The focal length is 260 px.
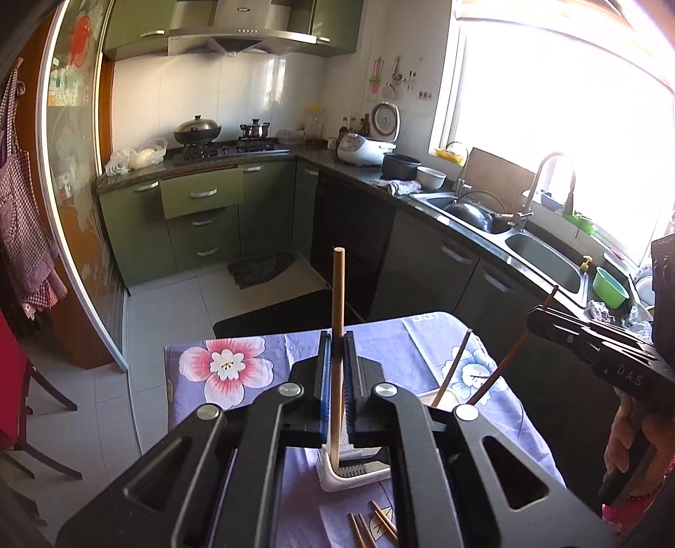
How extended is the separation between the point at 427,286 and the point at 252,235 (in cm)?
122.0

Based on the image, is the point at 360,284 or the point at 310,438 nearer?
the point at 310,438

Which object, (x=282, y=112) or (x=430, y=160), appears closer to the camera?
(x=430, y=160)

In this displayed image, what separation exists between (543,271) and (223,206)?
1646 mm

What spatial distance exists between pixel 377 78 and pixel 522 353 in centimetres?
185.3

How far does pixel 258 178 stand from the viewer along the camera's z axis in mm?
1473

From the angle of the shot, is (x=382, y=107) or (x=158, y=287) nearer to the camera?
(x=382, y=107)

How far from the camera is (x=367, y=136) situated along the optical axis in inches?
61.80

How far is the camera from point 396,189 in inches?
39.48

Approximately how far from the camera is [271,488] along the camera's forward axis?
1.75 inches

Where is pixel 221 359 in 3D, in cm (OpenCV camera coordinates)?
(-19.6, 14.3, 40.0)

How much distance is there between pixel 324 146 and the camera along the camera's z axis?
6.154 feet

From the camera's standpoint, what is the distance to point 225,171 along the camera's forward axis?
1241 mm

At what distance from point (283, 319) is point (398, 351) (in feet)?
3.507

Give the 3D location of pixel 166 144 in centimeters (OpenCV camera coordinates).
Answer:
(-111.1, -86.4, 127.2)

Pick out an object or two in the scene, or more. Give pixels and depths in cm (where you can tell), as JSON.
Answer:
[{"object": "stove", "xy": [228, 148], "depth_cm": 146.7}, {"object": "purple floral cloth", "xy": [228, 363], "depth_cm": 39.7}, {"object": "double sink", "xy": [544, 261], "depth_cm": 84.3}, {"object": "dark chopstick", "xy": [500, 369]}, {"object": "light wooden chopstick", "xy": [338, 295], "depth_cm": 12.5}, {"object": "white utensil holder", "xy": [342, 481], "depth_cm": 15.5}]

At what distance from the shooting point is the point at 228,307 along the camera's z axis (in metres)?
1.479

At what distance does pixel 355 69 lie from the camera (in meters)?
1.515
